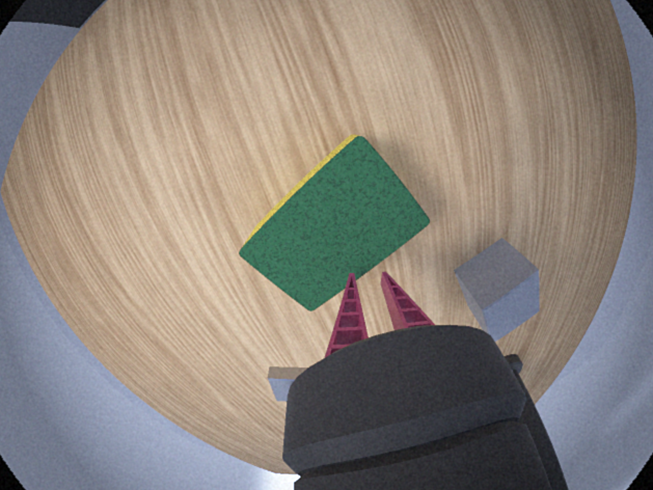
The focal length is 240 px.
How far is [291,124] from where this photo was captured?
142mm

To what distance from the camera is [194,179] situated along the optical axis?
158mm

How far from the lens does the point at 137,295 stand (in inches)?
8.47

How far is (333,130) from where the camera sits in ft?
0.47

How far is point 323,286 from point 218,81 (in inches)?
6.14

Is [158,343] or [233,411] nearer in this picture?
[158,343]

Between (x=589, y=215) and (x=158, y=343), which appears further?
(x=158, y=343)

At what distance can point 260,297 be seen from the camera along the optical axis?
0.683 ft

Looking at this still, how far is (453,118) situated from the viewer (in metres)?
0.14

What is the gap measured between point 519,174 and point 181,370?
473 millimetres

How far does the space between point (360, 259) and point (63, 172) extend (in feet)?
1.07

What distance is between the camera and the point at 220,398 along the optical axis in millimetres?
317

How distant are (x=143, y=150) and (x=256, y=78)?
0.11m

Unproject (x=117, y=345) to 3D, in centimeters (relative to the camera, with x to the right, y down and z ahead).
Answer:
(-35.3, 17.0, 27.4)

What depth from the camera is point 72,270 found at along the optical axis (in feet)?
0.67

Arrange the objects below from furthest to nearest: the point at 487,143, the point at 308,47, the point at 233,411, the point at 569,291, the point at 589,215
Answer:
the point at 233,411, the point at 569,291, the point at 589,215, the point at 487,143, the point at 308,47

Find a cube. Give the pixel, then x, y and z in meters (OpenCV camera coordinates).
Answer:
[499,288], at (0.130, 0.032, 0.146)

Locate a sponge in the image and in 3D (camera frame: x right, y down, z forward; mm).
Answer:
[334, 224], at (5, -11, 131)

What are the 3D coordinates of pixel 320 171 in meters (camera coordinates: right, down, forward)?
(-0.003, -0.037, 0.118)
